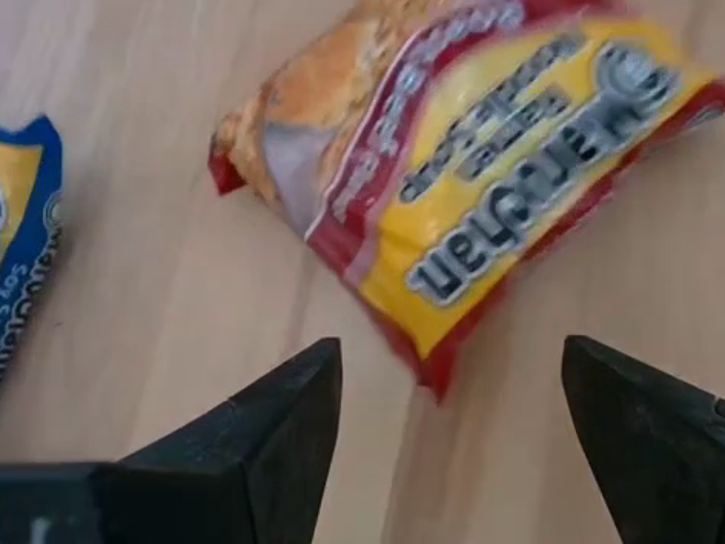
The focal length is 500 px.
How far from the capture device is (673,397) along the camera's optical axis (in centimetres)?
6.9

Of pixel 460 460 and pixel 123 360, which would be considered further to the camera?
pixel 123 360

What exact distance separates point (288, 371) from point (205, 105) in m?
0.143

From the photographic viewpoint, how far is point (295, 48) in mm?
193

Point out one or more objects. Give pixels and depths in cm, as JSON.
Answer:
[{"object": "crinkly red-and-yellow noodle packet", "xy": [481, 179], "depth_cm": 13.6}]

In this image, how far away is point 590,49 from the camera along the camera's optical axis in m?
0.139

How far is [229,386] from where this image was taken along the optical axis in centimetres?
17.8

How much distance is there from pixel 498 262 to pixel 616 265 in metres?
0.056

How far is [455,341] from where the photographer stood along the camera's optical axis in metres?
0.143

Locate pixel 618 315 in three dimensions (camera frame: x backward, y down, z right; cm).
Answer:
(-15.9, 1.5, 8.6)

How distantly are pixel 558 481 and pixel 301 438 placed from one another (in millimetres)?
112

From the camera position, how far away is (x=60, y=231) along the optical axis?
19.6cm

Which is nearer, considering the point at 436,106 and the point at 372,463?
the point at 436,106

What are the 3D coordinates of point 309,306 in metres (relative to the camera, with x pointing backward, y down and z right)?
(-0.177, 0.012, -0.018)

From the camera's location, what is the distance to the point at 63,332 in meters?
0.191

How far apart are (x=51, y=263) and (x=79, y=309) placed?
0.022 m

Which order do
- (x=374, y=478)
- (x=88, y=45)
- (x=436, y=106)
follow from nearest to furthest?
(x=436, y=106), (x=374, y=478), (x=88, y=45)

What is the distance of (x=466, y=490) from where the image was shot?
0.521ft
